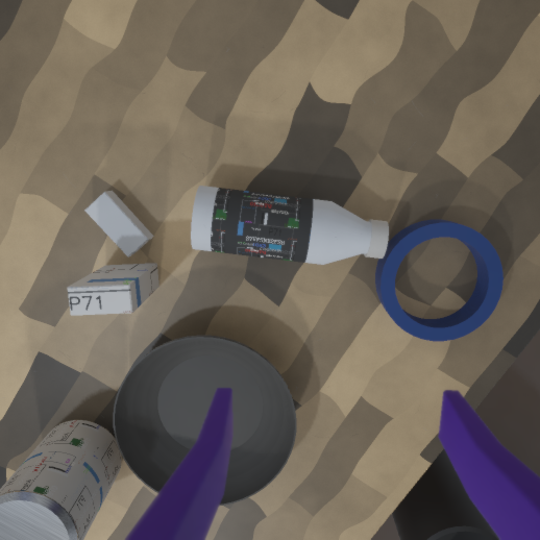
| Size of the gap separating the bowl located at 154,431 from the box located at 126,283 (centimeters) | 4 cm |
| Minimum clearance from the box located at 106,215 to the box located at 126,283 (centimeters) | 1 cm |
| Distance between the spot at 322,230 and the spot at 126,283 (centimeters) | 15 cm |
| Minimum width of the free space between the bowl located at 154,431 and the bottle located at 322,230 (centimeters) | 7 cm |
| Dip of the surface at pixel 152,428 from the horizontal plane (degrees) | 34 degrees |
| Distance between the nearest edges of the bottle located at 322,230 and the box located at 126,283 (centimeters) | 4 cm |
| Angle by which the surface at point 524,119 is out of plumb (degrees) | 90 degrees |
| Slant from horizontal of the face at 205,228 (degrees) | 11 degrees |
